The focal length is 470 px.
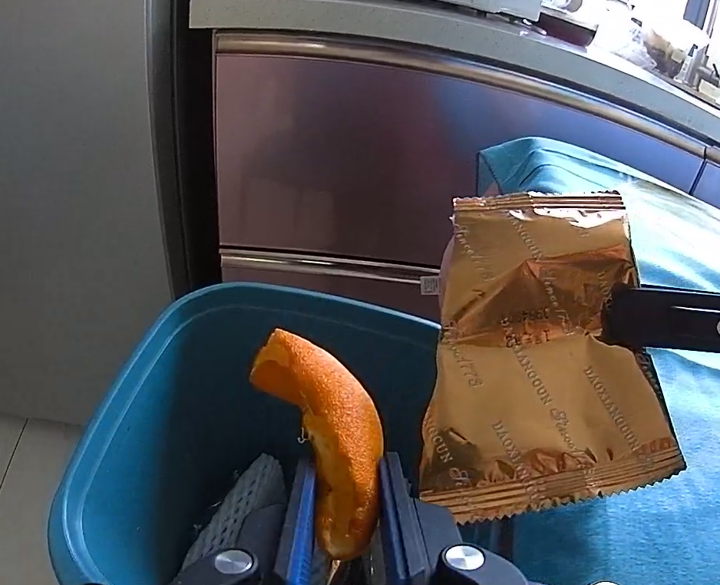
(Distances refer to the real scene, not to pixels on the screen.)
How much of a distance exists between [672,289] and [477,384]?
75mm

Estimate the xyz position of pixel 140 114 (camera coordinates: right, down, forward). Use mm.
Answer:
(-239, -205, 459)

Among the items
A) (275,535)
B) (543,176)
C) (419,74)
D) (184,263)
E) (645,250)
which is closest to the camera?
(275,535)

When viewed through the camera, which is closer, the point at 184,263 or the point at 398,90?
the point at 398,90

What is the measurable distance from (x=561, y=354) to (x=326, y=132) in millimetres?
509

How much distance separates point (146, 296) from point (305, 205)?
10.26 inches

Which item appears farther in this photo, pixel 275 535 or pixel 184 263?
pixel 184 263

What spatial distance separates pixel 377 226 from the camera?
677 mm

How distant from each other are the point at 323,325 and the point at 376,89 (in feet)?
1.267

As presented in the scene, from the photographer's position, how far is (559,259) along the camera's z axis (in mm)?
144

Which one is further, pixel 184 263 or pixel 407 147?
pixel 184 263

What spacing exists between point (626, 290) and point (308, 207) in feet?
1.812

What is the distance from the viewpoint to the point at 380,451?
119 millimetres

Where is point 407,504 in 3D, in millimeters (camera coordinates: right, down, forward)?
(11, 46, 96)

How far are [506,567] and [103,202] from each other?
1.954ft

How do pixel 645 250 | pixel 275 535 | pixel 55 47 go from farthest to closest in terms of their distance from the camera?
pixel 55 47
pixel 645 250
pixel 275 535

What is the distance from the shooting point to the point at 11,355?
27.38 inches

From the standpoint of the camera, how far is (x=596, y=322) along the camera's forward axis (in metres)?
0.142

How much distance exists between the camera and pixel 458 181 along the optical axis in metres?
0.629

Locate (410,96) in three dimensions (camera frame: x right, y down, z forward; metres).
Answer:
(0.063, -0.245, 0.551)

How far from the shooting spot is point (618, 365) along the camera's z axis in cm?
13.6

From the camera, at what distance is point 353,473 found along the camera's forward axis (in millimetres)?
108

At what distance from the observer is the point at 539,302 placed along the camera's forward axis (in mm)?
143
